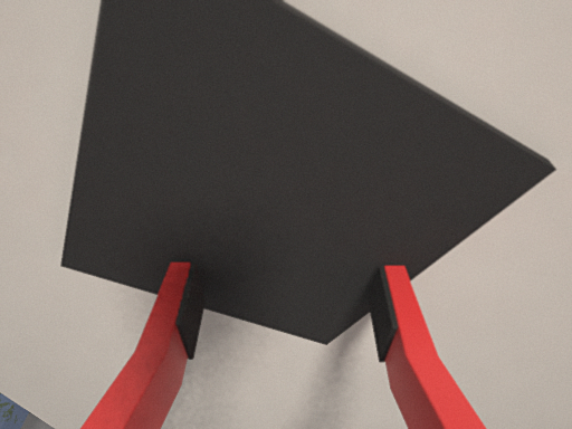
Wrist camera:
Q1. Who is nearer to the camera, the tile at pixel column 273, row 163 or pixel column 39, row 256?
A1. The tile at pixel column 273, row 163.

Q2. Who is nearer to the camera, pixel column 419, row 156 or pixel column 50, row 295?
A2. Pixel column 419, row 156.

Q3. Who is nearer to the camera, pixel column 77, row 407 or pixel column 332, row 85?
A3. Pixel column 332, row 85.

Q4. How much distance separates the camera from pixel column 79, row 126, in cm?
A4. Around 8.4 centimetres.

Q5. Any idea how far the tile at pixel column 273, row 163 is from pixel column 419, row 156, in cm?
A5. Around 3.3 centimetres.

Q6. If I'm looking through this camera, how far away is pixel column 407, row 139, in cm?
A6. Around 7.8 centimetres.

